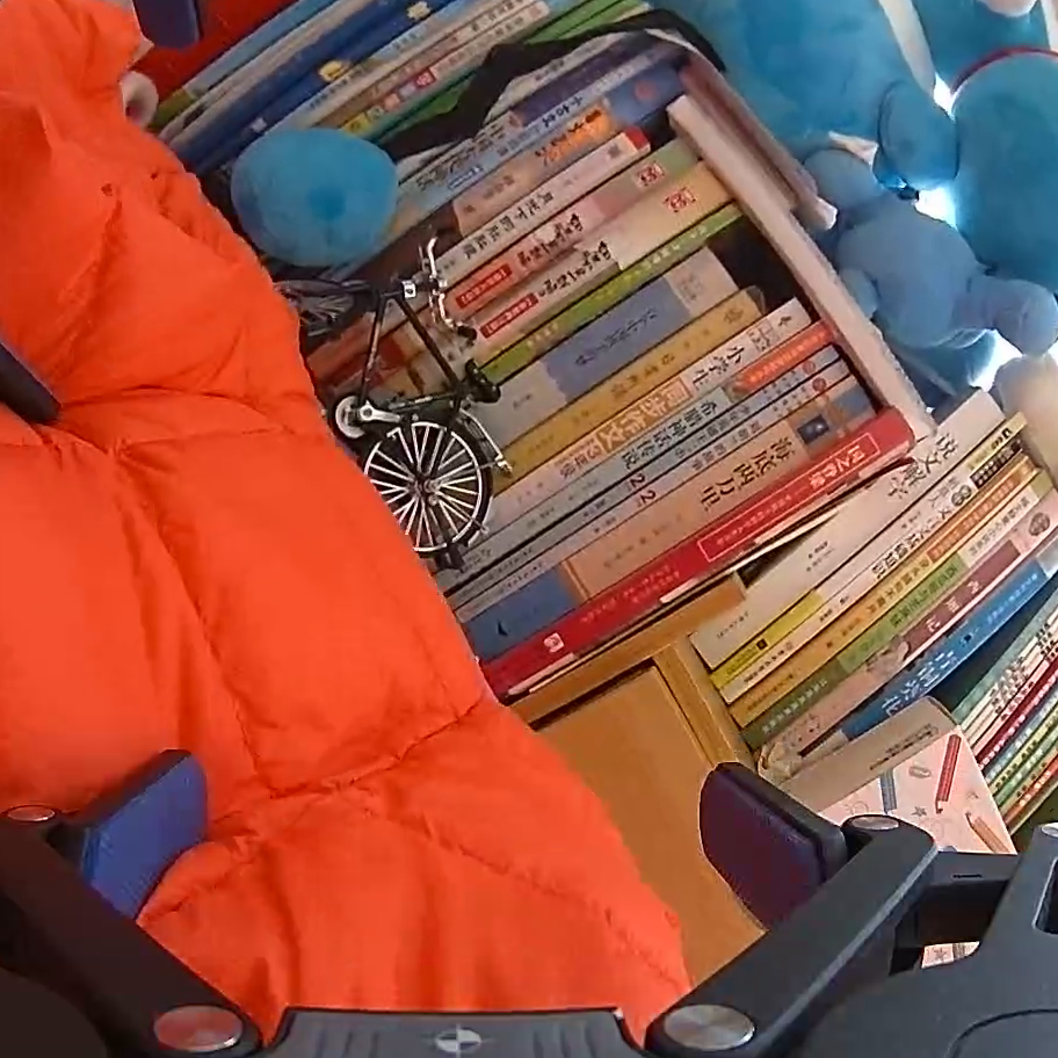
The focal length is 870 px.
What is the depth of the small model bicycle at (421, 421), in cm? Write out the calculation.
True size ≈ 12.7 cm
Endpoints: (360, 286), (475, 538)
Size in the image = sqrt((475 - 360)^2 + (538 - 286)^2) = 277 px
Depth = focal length * true size / size in the image = 870 * 12.7 / 277 = 39.9 cm
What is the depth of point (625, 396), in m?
0.404
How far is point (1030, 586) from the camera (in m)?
0.371
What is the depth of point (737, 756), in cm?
35.5
